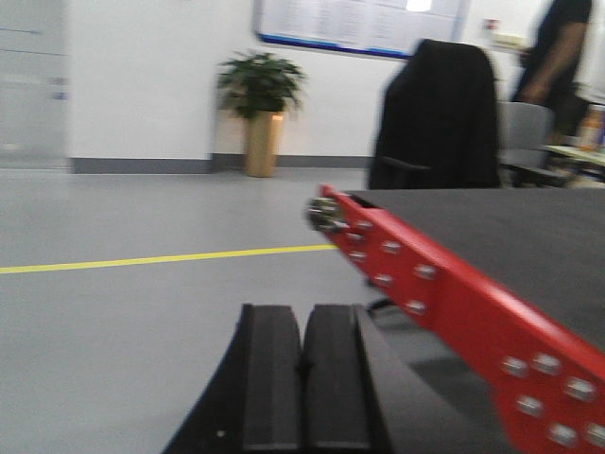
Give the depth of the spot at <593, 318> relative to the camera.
It's roughly 1.7 ft from the lens.
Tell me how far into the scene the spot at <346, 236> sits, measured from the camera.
Approximately 2.7 ft.
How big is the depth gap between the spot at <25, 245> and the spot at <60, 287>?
1.0 ft behind.
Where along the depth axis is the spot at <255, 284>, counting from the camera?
The depth is 6.9 ft.
